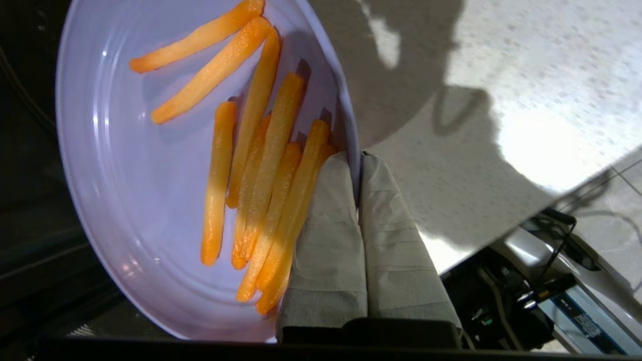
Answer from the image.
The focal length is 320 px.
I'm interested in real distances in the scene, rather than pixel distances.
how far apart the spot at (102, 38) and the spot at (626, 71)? Somewhere around 0.276 meters.
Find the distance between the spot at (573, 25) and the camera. Depth: 0.172 meters.
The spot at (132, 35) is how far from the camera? About 0.166 meters from the camera.
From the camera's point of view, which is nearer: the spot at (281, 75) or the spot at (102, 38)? It's the spot at (281, 75).
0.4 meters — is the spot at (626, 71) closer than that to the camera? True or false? true
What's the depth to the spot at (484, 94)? 0.197 meters, roughly.
